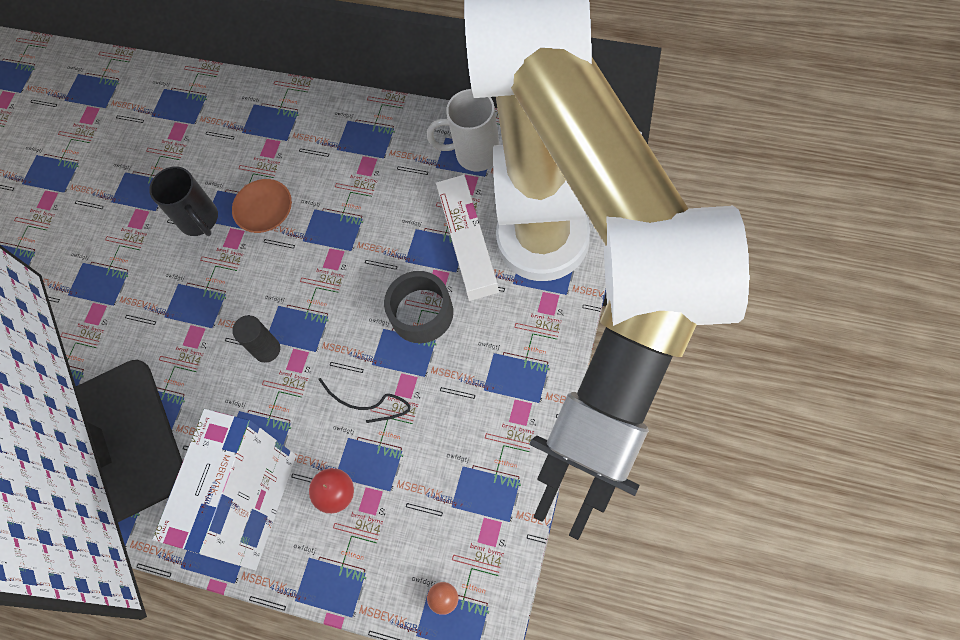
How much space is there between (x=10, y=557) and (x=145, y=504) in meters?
0.347

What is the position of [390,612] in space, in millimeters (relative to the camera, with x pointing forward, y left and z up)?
(1115, 116, -379)

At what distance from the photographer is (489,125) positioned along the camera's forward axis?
4.118ft

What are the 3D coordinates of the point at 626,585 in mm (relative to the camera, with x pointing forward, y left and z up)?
(1786, -304, -552)

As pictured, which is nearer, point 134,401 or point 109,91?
point 134,401

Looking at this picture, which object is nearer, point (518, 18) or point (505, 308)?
point (518, 18)

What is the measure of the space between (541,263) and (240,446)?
1.608 feet

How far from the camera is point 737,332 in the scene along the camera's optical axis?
1965 mm

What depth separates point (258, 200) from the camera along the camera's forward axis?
4.474ft

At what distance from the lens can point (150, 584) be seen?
1.886 metres

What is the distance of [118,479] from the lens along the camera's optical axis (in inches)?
47.58

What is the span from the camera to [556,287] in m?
1.261

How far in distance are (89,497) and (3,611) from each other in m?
1.083

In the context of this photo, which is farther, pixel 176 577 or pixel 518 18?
pixel 176 577

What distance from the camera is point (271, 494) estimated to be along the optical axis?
114.7cm

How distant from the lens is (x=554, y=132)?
0.786 metres

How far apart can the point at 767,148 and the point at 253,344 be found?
146.6 centimetres
